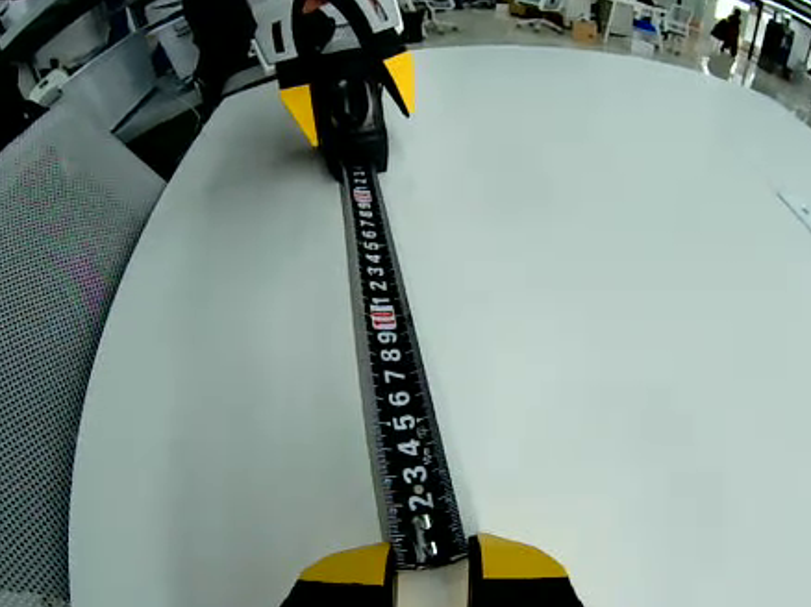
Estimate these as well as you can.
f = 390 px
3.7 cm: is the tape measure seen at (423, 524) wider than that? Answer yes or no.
No.
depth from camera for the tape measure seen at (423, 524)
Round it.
Roughly 12 cm.
